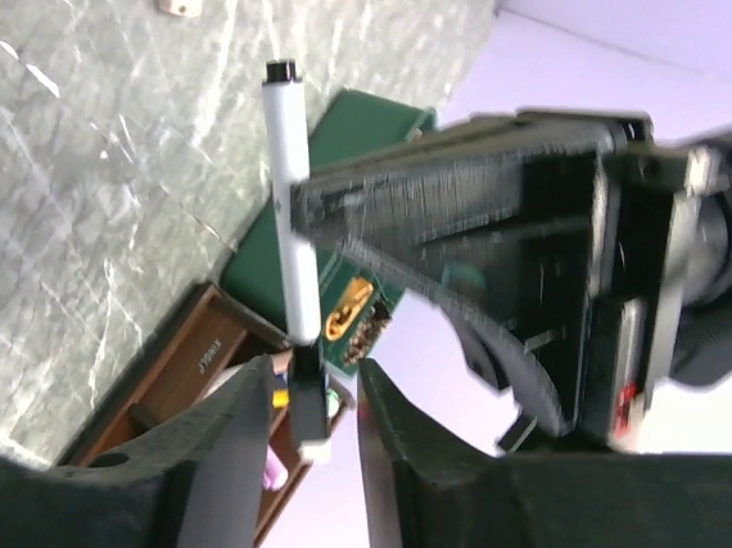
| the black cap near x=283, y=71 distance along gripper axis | 4cm. |
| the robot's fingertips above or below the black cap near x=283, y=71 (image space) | Below. |
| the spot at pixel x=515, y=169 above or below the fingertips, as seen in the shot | Above. |
